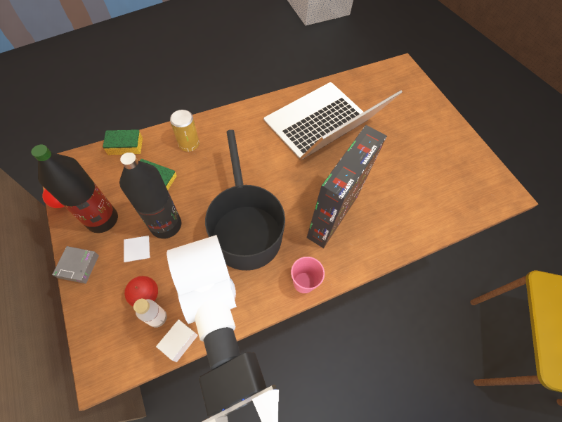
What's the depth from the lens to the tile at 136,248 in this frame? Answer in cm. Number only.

94.5

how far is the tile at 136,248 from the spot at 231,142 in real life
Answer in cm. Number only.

38.5

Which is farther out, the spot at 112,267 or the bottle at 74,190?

spot at 112,267

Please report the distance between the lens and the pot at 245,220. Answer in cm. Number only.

99.7

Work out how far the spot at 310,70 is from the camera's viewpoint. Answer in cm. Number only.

254.2

